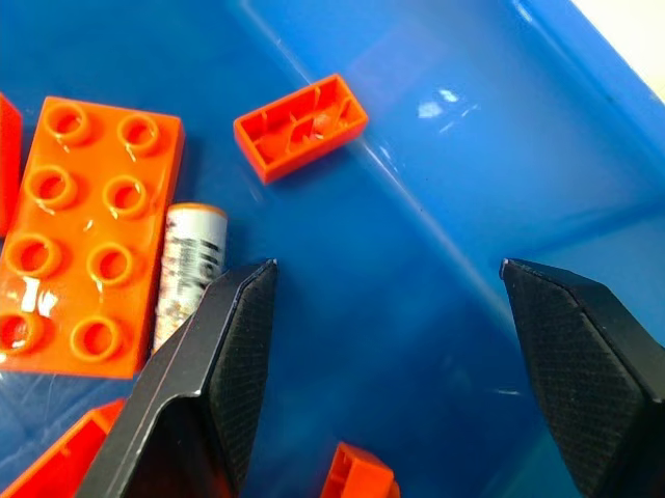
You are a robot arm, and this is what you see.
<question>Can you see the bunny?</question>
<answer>no</answer>
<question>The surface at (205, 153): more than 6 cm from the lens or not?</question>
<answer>yes</answer>
